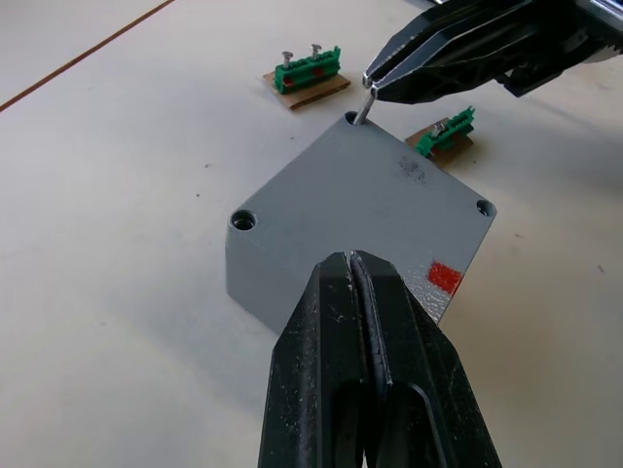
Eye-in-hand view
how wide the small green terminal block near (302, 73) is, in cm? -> 1.6 centimeters
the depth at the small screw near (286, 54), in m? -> 0.217 meters
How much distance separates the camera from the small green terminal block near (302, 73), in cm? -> 22.9 centimeters
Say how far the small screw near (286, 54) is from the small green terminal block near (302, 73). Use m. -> 0.016 meters
